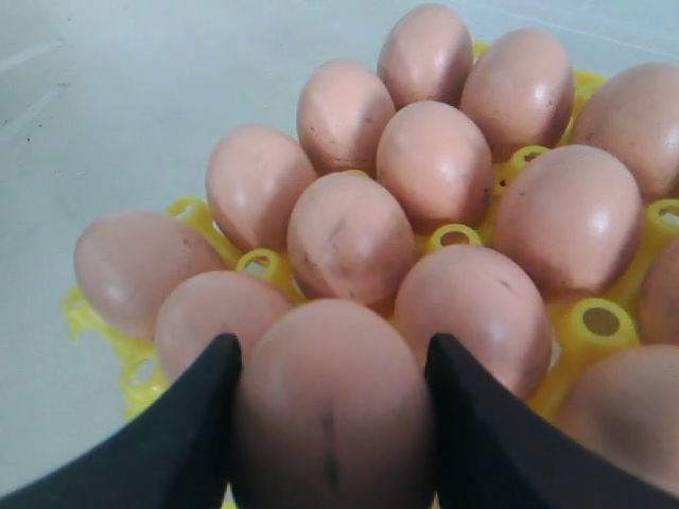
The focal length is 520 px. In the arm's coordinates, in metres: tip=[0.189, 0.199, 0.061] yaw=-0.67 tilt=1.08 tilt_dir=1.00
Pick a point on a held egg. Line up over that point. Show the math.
Held egg: at (334, 425)
Spot straight below the gripper: (335, 372)
Offset right in the picture ≈ 0.004 m
Offset up in the picture ≈ -0.023 m
Picture right, in the arm's axes = (cos(yaw), sin(yaw)) = (cos(-0.67), sin(-0.67)) = (0.784, -0.621)
Picture up, in the arm's axes = (-sin(yaw), cos(yaw)) = (0.621, 0.784)
Move = offset right × picture right + offset up × picture up = 0.004 × (0.784, -0.621) + (-0.023) × (0.621, 0.784) = (-0.011, -0.021) m
New position = tip + move = (0.189, 0.199) + (-0.011, -0.021) = (0.178, 0.178) m
Length of the move = √((-0.011)² + (-0.021)²) = 0.024 m
Lined up before moving (within 0.02 m)? 0.024 ≥ 0.02, so no
